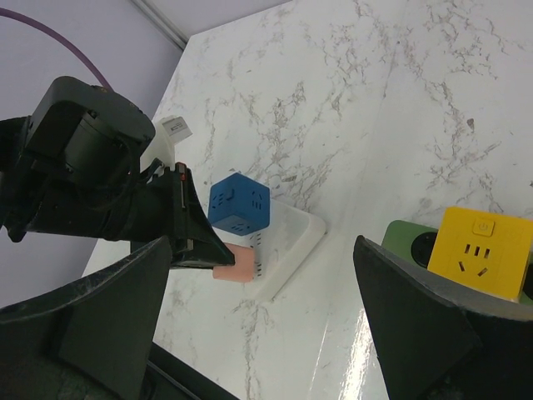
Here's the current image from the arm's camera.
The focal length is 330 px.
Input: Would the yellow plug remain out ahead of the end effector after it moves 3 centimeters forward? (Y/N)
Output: Y.
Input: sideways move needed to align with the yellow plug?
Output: Right by 16 centimeters.
